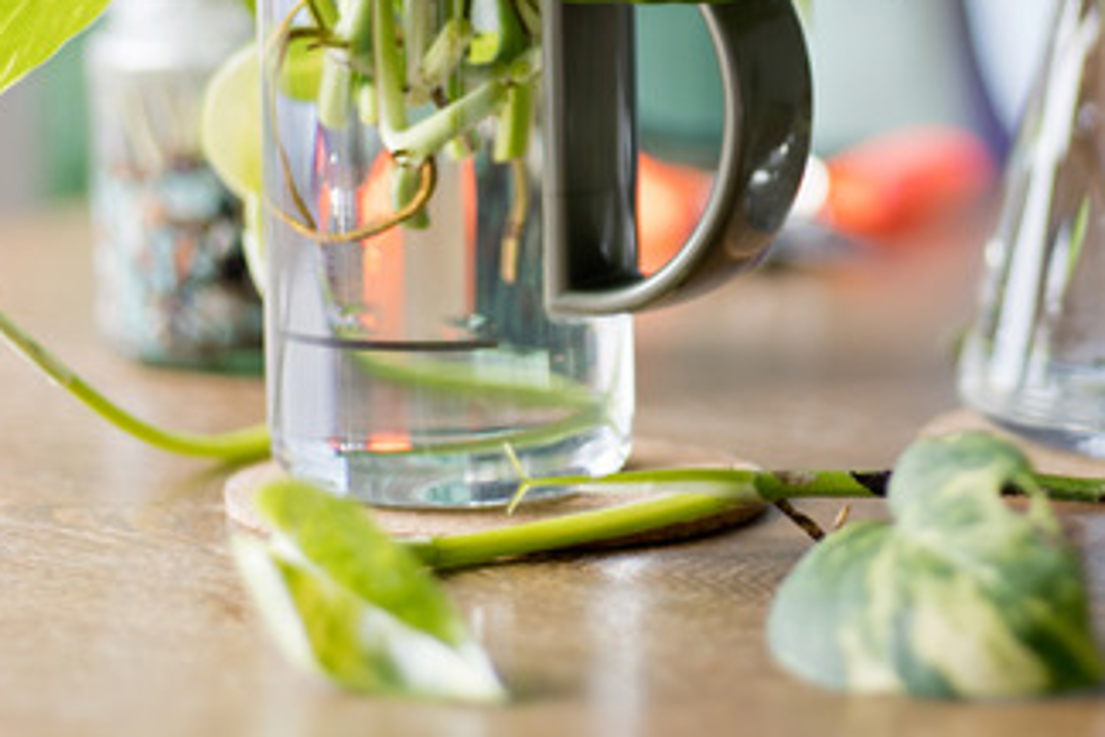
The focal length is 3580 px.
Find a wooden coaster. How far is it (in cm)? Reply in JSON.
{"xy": [533, 510], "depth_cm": 68.2}
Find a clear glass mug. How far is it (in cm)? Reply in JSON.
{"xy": [472, 192], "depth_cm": 66.8}
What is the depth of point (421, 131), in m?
0.664
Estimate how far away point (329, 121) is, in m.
0.668
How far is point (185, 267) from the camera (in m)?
0.861
